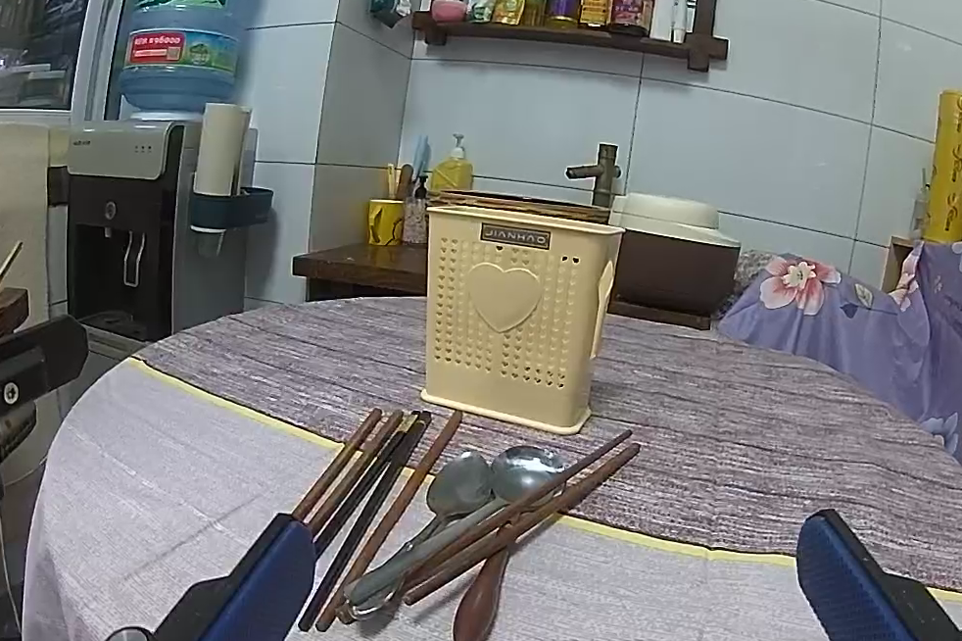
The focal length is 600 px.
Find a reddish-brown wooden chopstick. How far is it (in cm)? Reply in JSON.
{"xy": [315, 492], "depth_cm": 31.9}
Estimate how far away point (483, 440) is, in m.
0.43
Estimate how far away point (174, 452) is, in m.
0.33
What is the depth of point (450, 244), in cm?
44.3
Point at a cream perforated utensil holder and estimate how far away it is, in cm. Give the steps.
Location: (516, 284)
Opposite edges: (428, 306), (600, 331)
Size in the image = sqrt((600 - 428)^2 + (331 - 306)^2) = 174 px
Real size ≈ 13.5 cm
Depth = focal length * real size / size in the image = 600 * 13.5 / 174 = 46.6 cm
